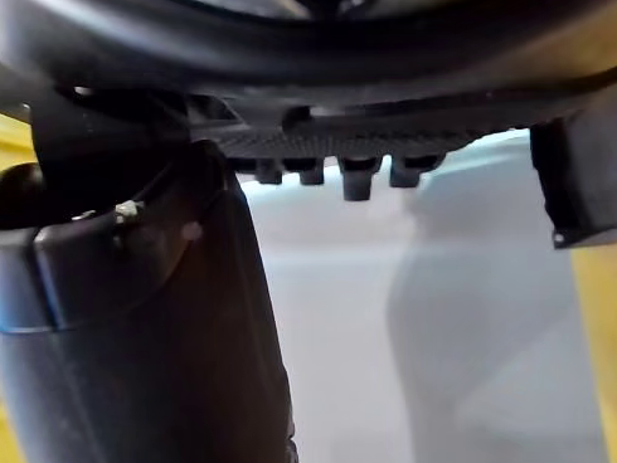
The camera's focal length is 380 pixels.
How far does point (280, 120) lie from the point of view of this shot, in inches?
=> 2.8in
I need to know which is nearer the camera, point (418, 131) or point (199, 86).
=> point (199, 86)
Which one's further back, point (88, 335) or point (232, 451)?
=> point (232, 451)
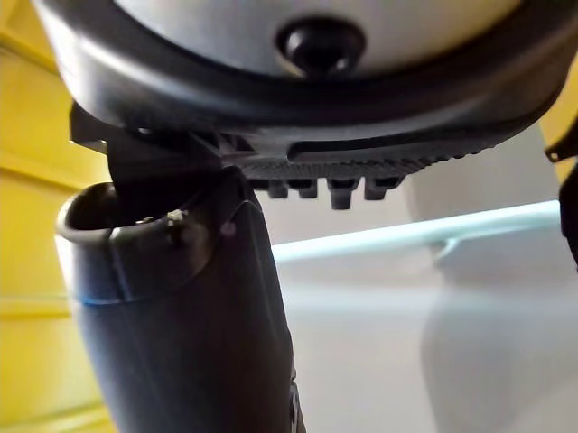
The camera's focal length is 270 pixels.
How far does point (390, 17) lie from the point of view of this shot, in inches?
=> 2.2in
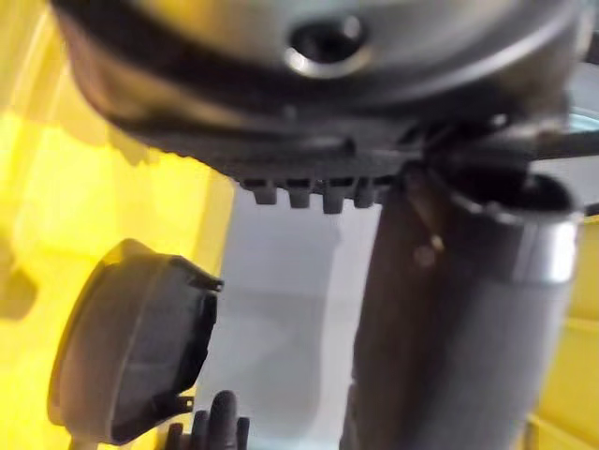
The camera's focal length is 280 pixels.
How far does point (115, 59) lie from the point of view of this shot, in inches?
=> 1.6in
